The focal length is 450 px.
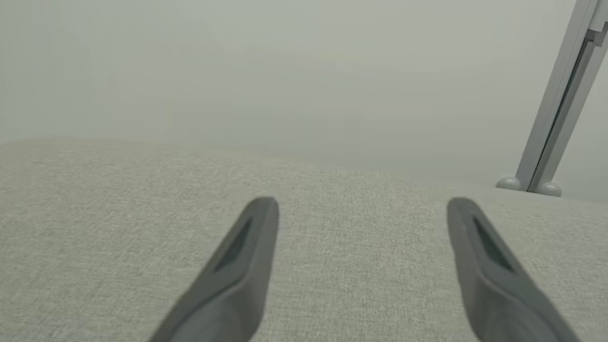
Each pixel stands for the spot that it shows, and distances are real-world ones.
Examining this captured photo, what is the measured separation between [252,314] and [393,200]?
0.30 metres

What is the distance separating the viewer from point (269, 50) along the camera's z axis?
26.77 inches

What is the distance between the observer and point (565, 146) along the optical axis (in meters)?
0.66

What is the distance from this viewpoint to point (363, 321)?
0.808 feet

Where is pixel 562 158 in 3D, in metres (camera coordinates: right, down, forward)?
(0.417, -0.021, 0.668)

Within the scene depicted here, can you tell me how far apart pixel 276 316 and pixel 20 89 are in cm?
73.6

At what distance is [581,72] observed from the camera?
1.989ft

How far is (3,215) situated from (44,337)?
133mm

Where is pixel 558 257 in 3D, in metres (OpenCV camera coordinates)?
(0.189, 0.064, 0.305)

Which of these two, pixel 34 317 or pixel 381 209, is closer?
pixel 34 317

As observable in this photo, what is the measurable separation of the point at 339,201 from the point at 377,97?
0.35m

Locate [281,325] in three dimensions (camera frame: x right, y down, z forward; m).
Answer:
(-0.012, 0.084, 0.245)

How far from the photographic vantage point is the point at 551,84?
618 mm

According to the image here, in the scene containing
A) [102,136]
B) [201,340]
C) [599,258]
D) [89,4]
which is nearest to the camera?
[201,340]

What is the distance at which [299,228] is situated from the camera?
1.069 feet

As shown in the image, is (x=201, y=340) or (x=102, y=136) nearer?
(x=201, y=340)

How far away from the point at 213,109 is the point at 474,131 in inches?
16.37

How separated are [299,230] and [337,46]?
1.328ft

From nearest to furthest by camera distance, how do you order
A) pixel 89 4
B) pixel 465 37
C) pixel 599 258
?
pixel 599 258
pixel 465 37
pixel 89 4

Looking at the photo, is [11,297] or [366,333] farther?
[11,297]

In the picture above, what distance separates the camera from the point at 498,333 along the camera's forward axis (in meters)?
0.07

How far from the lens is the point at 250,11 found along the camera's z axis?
0.66 metres

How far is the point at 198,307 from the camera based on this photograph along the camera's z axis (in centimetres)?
7.7
